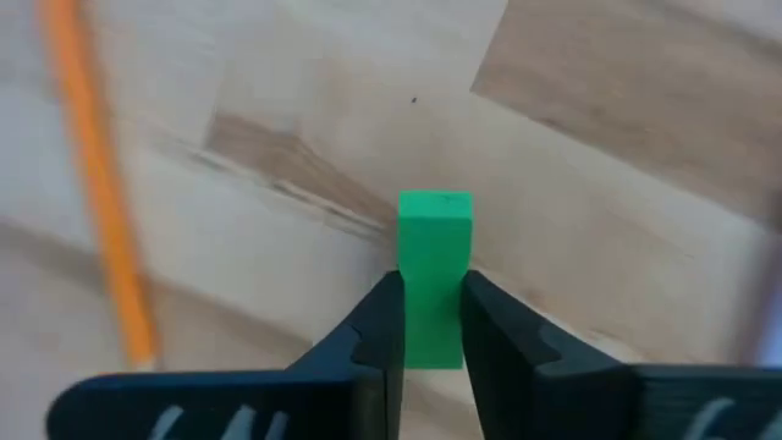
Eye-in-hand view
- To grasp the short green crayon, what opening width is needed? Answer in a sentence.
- The real width of the short green crayon is roughly 1.5 centimetres.
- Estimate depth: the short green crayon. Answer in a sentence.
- In this image, the depth of the short green crayon is roughly 10.1 centimetres.
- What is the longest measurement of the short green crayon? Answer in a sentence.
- The longest side of the short green crayon is approximately 4.8 centimetres.
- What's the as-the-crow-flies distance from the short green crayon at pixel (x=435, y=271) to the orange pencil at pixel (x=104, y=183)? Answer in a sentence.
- The orange pencil lies at a distance from the short green crayon of about 10.3 centimetres.
